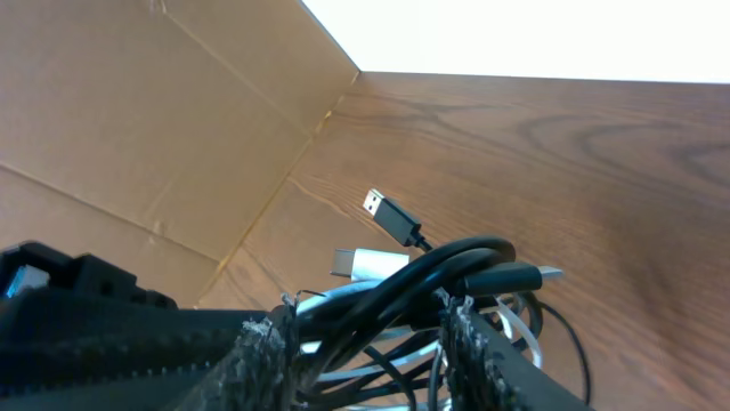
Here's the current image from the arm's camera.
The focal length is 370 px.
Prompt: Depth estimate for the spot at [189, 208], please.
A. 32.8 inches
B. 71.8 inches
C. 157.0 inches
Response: A

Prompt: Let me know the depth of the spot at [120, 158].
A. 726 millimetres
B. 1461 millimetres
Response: A

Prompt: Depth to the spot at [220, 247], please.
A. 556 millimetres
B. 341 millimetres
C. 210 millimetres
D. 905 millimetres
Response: D

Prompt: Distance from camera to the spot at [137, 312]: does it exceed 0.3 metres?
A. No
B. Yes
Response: A

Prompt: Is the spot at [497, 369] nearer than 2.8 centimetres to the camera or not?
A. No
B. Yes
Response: A

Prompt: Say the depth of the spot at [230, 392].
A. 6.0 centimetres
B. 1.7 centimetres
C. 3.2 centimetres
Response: A

